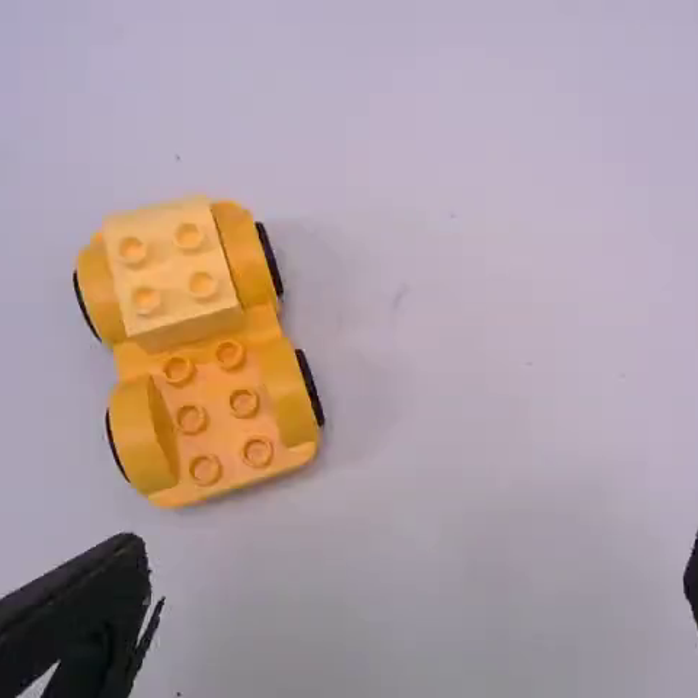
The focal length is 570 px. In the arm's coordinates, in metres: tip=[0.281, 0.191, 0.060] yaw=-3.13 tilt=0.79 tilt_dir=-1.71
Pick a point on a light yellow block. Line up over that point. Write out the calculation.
Light yellow block: at (172, 277)
Where the gripper would land: (380, 557)
Gap right in the picture ≈ -0.065 m
Gap up in the picture ≈ 0.078 m
Picture right, in the arm's axes = (cos(yaw), sin(yaw)) = (cos(-3.13), sin(-3.13)) = (-1.000, -0.012)
Picture up, in the arm's axes = (-sin(yaw), cos(yaw)) = (0.012, -1.000)
Move = gap right · picture right + gap up · picture up = -0.065 · (-1.000, -0.012) + 0.078 · (0.012, -1.000) = (0.066, -0.077) m
Target = tip + move = (0.281, 0.191) + (0.066, -0.077) = (0.347, 0.114) m
Length of the move = √(0.066² + (-0.077)²) = 0.101 m
Lined up before the move (within 0.02 m)? 0.101 ≥ 0.02, so no
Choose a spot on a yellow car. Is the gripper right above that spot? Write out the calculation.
Yellow car: at (214, 413)
Where the gripper would land: (380, 557)
Gap right in the picture ≈ -0.053 m
Gap up in the picture ≈ 0.042 m
Picture right, in the arm's axes = (cos(yaw), sin(yaw)) = (cos(-3.13), sin(-3.13)) = (-1.000, -0.012)
Picture up, in the arm's axes = (-sin(yaw), cos(yaw)) = (0.012, -1.000)
Move = gap right · picture right + gap up · picture up = -0.053 · (-1.000, -0.012) + 0.042 · (0.012, -1.000) = (0.054, -0.041) m
Target = tip + move = (0.281, 0.191) + (0.054, -0.041) = (0.335, 0.150) m
Length of the move = √(0.054² + (-0.041)²) = 0.068 m
Lined up (within 0.02 m)? 0.068 ≥ 0.02, so no
